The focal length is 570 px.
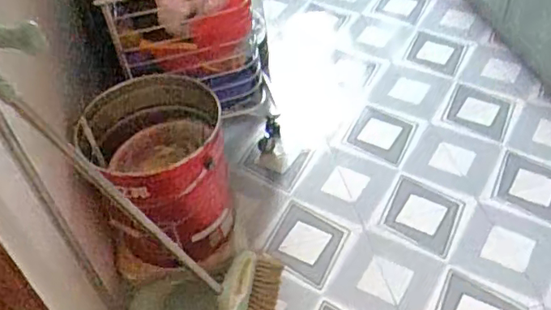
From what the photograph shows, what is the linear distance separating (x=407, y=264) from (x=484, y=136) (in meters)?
0.44

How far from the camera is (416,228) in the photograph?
4.385 ft

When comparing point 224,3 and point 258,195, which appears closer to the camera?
point 224,3

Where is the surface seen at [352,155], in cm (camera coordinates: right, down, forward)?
(19.7, 0.1, 147.8)

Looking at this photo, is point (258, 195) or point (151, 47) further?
point (258, 195)

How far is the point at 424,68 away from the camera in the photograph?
5.369ft

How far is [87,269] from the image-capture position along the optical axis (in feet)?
3.36

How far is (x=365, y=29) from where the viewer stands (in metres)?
1.83

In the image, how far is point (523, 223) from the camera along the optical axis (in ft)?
4.35

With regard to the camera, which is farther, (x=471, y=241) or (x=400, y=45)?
(x=400, y=45)

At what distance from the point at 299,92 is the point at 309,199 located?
530 millimetres

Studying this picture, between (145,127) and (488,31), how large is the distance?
111.2cm

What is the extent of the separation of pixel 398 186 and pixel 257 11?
0.56m

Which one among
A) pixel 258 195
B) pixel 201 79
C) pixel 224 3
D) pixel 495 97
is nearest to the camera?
pixel 224 3

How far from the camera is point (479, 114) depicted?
153.6 cm

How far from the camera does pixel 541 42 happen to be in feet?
5.09

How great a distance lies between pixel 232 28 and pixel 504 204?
2.494 ft

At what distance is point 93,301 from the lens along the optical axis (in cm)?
106.3

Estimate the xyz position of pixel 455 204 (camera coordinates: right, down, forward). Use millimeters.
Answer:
(431, 117, 1373)

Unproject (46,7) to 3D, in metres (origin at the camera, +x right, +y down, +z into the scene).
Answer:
(-0.498, -0.320, 1.249)

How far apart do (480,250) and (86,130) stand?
890 millimetres

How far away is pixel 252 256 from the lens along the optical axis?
1.24 m

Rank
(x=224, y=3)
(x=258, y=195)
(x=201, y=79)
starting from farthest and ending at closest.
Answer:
(x=258, y=195) > (x=201, y=79) > (x=224, y=3)
